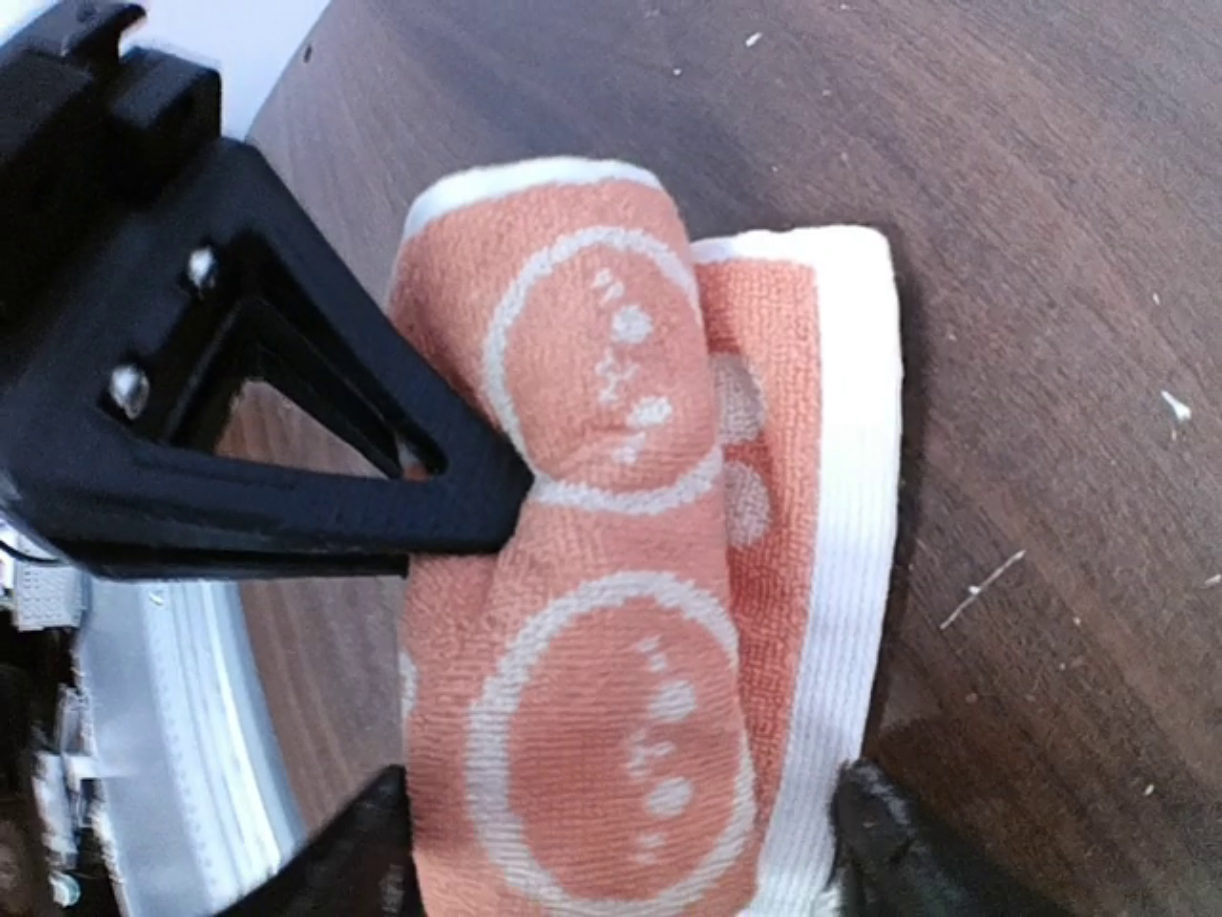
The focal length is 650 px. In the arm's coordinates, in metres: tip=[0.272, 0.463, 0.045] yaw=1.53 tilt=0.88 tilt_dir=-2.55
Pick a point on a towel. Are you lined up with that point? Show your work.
Towel: at (638, 686)
Going straight down, the gripper lands at: (631, 801)
Offset right in the picture ≈ 0.010 m
Offset up in the picture ≈ 0.020 m
Picture right, in the arm's axes = (cos(yaw), sin(yaw)) = (cos(1.53), sin(1.53)) = (0.041, 0.999)
Picture up, in the arm's axes = (-sin(yaw), cos(yaw)) = (-0.999, 0.041)
Move = offset right × picture right + offset up × picture up = 0.010 × (0.041, 0.999) + 0.020 × (-0.999, 0.041) = (-0.020, 0.011) m
Target = tip + move = (0.272, 0.463) + (-0.020, 0.011) = (0.252, 0.474) m
Length of the move = √((-0.020)² + 0.011²) = 0.023 m
Lined up (within 0.02 m)? 0.023 ≥ 0.02, so no
